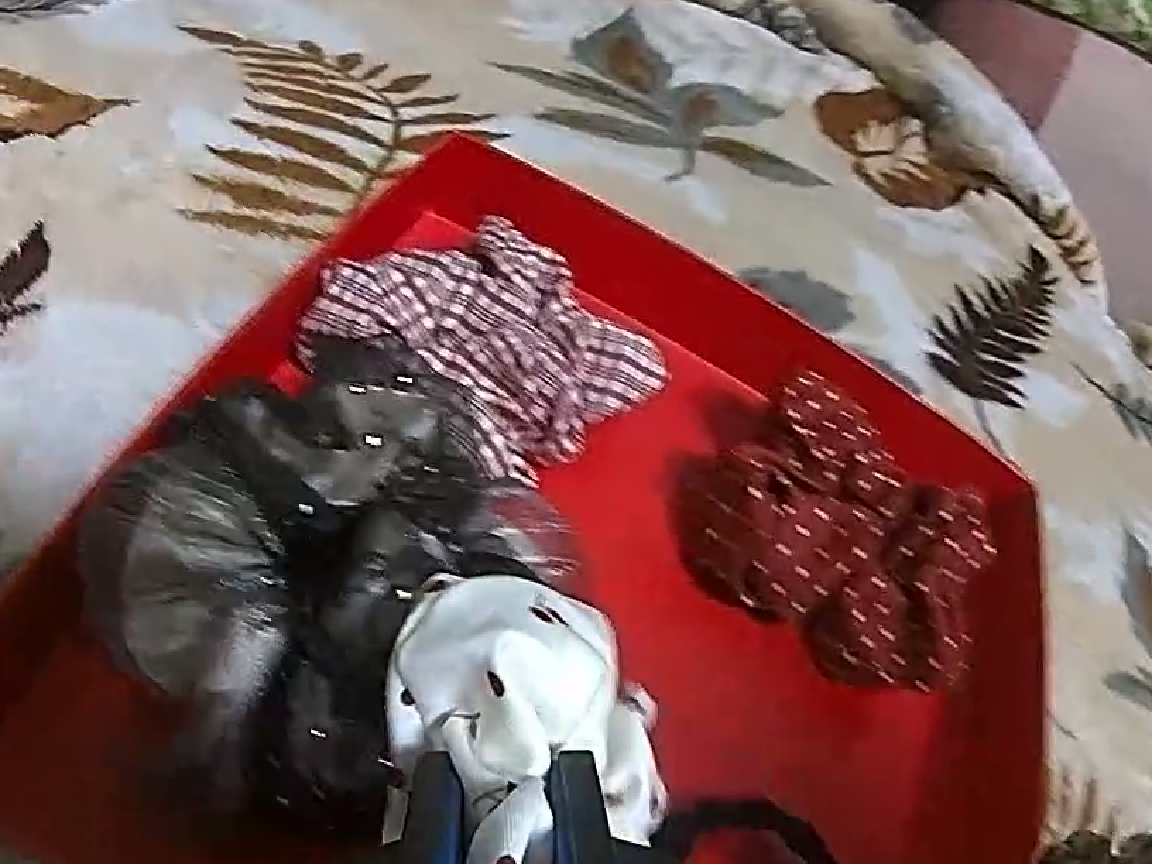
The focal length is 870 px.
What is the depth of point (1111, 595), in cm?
30.4
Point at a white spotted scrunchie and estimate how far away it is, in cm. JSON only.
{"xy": [514, 698], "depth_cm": 11.8}
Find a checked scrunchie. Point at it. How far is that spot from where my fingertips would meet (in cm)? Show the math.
Where the fingertips would meet: pixel (506, 778), depth ≈ 13.1 cm
Checked scrunchie: pixel (499, 331), depth ≈ 21.8 cm
Ahead = object depth - fingertip depth = 21.8 - 13.1 = 8.7 cm
Right of the fingertips ≈ -0.2 cm
Down from the fingertips ≈ -9.2 cm
Distance = √(ahead² + right² + down²) = √(8.7² + (-0.2)² + (-9.2)²) = 12.7 cm
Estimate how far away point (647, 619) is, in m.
0.220
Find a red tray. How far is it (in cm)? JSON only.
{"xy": [812, 346], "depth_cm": 26.3}
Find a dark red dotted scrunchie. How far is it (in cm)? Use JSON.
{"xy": [853, 530], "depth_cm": 21.9}
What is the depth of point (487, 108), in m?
0.341
